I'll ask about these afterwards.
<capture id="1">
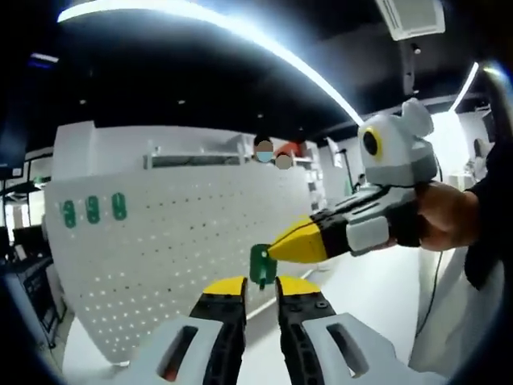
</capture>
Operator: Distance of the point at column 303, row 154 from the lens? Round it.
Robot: 491 centimetres
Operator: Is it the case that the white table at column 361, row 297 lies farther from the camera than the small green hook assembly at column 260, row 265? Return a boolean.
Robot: True
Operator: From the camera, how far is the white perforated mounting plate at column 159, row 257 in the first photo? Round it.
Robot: 25 centimetres
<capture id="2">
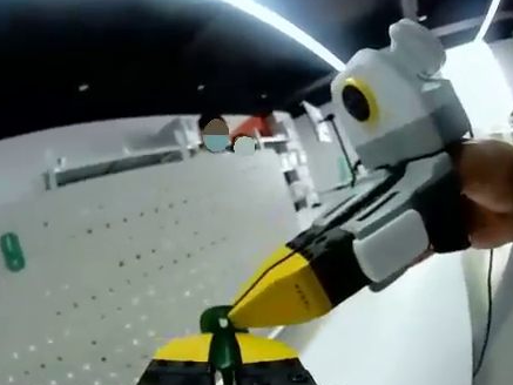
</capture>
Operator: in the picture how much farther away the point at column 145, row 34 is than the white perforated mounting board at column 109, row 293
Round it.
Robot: 164 centimetres
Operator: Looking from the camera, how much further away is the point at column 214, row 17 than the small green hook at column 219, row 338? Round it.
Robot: 203 centimetres
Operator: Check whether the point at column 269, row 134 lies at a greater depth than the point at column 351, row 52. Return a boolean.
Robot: True
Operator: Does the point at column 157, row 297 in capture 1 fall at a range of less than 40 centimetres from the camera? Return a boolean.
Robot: True
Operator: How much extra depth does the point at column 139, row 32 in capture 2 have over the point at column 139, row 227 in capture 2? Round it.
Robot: 151 centimetres
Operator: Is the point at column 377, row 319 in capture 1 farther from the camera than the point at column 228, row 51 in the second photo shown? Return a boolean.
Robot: False
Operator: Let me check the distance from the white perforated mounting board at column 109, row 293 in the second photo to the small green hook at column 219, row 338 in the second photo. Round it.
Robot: 22 centimetres
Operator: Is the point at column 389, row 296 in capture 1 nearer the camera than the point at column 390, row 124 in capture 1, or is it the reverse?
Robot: The point at column 390, row 124 in capture 1
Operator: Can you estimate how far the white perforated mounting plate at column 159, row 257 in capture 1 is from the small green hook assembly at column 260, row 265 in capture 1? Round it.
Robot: 21 centimetres
